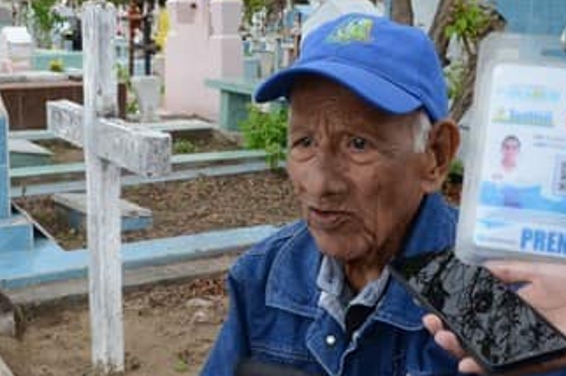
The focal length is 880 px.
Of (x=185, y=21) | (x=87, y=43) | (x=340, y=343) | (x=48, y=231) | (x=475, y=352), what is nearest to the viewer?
(x=475, y=352)

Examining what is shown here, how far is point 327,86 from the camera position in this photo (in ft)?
5.00

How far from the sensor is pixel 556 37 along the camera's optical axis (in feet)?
3.21

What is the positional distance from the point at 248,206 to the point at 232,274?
17.9ft

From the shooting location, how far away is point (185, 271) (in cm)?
510

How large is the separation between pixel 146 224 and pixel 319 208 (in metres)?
4.84

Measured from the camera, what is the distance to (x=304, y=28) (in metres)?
7.46

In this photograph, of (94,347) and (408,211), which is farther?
(94,347)

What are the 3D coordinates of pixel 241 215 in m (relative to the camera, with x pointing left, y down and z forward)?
(0.32, 0.21, 6.80)

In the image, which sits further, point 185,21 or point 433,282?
point 185,21

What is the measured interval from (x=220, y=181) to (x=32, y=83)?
4.28 meters

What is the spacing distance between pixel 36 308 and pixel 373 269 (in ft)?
10.8

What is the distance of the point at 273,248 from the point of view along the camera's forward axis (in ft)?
5.53

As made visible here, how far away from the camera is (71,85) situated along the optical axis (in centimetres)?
1110

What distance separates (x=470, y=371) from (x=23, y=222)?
471 centimetres

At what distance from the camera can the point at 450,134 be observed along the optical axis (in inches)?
63.1

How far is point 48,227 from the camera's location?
20.8ft

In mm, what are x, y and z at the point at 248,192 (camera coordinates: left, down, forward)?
(295, 37, 7554)

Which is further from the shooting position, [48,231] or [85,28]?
[48,231]

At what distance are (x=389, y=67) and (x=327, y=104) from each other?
0.39 feet

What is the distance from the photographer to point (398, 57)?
1.49 m

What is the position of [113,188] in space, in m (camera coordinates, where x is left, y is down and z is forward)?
(0.77, 0.00, 3.95)

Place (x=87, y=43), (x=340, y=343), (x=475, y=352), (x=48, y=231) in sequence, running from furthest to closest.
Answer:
(x=48, y=231)
(x=87, y=43)
(x=340, y=343)
(x=475, y=352)
